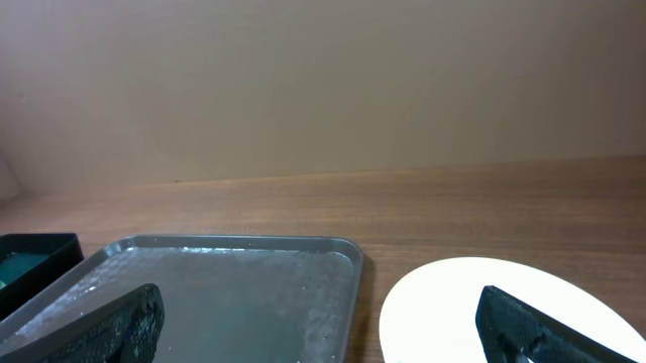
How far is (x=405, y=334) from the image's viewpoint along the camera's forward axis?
27.8cm

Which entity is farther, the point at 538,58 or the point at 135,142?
the point at 135,142

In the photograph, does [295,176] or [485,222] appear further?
[295,176]

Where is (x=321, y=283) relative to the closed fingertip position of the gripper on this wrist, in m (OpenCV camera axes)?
(0.002, 0.080, 0.269)

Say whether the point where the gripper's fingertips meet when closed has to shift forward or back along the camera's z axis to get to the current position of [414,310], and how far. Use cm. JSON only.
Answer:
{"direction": "forward", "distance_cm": 20.3}

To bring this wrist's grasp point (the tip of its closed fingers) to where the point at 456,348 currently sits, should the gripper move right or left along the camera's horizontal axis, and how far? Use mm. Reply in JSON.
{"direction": "right", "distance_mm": 113}

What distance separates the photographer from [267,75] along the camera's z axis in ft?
1.905

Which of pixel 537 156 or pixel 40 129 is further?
pixel 40 129

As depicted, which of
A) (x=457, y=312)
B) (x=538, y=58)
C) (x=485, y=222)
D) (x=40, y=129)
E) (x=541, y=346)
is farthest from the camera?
(x=40, y=129)

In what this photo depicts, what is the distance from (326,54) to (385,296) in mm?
393

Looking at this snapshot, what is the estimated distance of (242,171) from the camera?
687 millimetres

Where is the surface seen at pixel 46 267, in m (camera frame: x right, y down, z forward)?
(-0.372, 0.119, 0.442)

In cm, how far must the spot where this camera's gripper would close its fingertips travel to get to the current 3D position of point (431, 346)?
22.5

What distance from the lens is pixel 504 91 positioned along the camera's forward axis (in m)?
0.514

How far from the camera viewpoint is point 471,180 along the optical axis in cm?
52.4

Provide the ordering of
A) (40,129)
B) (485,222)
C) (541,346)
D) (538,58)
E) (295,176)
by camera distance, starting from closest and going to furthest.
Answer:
(541,346), (485,222), (538,58), (295,176), (40,129)

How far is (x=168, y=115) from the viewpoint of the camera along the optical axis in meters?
0.662

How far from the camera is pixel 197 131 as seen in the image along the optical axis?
665mm

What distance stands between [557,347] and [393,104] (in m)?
0.528

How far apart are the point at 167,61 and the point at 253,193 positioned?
29.5 cm

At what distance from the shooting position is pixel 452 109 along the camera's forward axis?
1.784ft

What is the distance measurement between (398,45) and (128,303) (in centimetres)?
52.7

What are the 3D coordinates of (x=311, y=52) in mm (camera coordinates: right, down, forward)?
(-15, -213, 548)

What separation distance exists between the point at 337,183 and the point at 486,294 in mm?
506

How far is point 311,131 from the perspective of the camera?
614 mm

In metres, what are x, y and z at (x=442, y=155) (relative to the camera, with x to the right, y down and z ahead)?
(0.219, -0.044, 0.584)

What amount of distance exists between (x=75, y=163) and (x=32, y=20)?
12.22 inches
